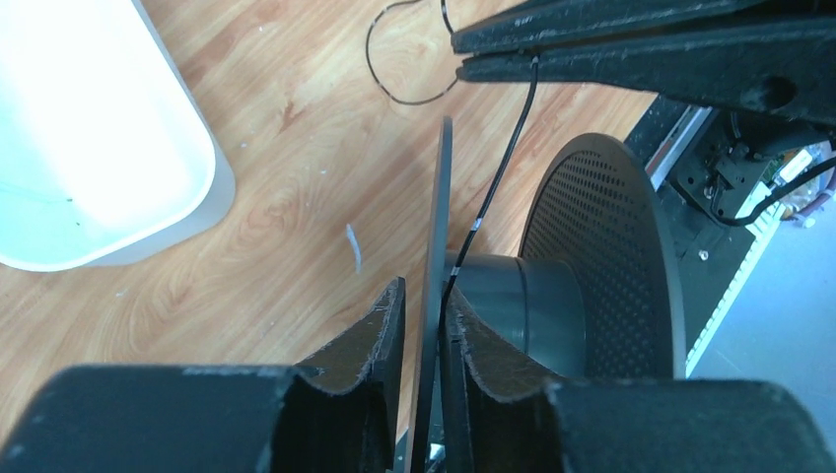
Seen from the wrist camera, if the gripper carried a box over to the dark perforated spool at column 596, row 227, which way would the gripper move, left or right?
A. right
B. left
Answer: A
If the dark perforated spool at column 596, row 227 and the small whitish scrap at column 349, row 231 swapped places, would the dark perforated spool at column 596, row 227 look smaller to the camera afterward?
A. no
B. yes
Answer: B
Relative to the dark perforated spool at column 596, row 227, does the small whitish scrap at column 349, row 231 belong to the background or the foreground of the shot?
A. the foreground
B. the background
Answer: B
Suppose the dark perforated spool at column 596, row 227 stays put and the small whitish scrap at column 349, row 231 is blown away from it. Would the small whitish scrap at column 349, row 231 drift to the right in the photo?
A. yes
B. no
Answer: B
